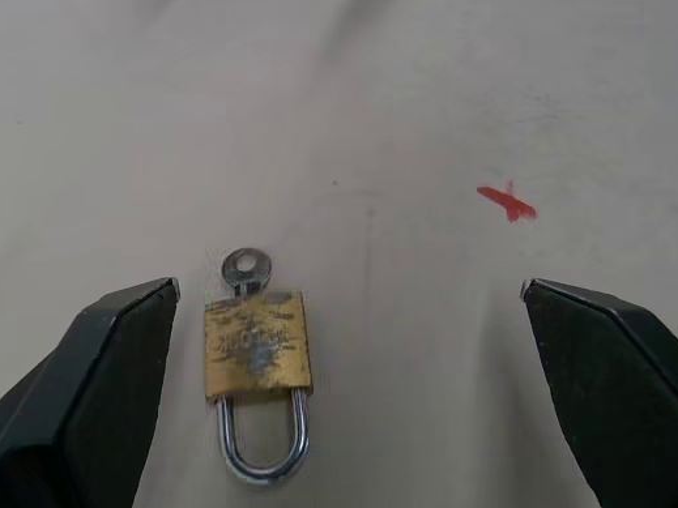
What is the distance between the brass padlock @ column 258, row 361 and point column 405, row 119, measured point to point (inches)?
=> Estimated: 3.2 inches.
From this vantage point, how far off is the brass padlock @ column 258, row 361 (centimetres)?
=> The depth is 10.6 centimetres.
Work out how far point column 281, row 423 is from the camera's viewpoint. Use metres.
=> About 0.105 metres.
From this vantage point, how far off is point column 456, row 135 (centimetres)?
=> The depth is 14.4 centimetres.
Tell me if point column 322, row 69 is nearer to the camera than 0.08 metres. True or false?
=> False.
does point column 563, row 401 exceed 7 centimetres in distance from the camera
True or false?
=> True.
